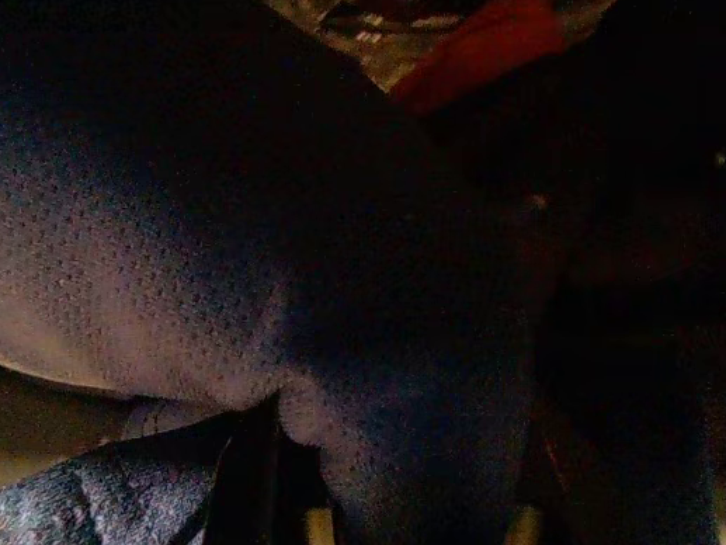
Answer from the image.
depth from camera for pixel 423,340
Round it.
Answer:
About 8 cm.
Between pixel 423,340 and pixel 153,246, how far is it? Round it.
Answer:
About 4 cm.
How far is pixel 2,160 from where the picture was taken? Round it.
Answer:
About 8 cm.
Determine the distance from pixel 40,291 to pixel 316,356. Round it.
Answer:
About 5 cm.
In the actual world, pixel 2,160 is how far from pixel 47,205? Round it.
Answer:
About 1 cm.
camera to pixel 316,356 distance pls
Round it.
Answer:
About 8 cm.
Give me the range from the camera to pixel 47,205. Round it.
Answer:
About 8 cm.
